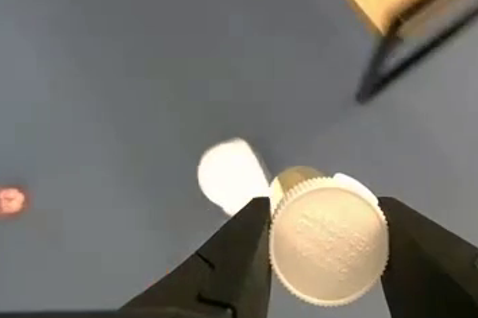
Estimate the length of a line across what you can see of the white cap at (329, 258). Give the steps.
Actual span: about 2.6 cm
Endpoints: (329, 178), (329, 305)
Apparent span = 305 - 178 = 127 px
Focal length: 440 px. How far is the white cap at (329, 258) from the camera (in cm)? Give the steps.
Depth = focal length * actual span / apparent span = 440 * 2.6 / 127 = 9.0 cm
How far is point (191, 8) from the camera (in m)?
0.388
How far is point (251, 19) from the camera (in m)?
0.383
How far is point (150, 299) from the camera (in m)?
0.061
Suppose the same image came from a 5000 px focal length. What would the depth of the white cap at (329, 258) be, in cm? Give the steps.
Depth = focal length * actual span / apparent span = 5000 * 2.6 / 127 = 102.4 cm
